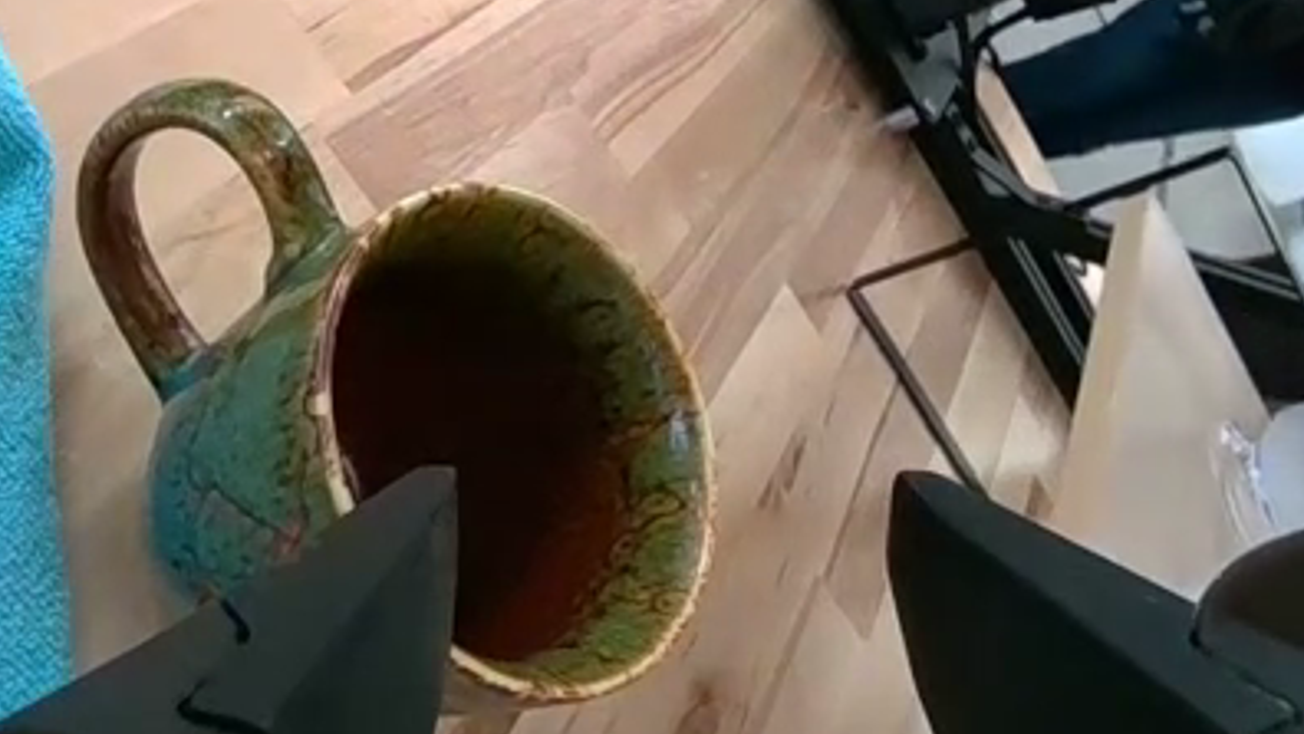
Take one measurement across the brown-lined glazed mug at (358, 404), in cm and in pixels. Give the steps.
Physical size ≈ 14.1 cm
Edges: (110, 311), (708, 535)
Size in pixels = √((708 − 110)² + (535 − 311)²) = 639 px
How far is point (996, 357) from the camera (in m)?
0.66
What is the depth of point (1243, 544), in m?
0.40
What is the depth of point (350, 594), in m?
0.08
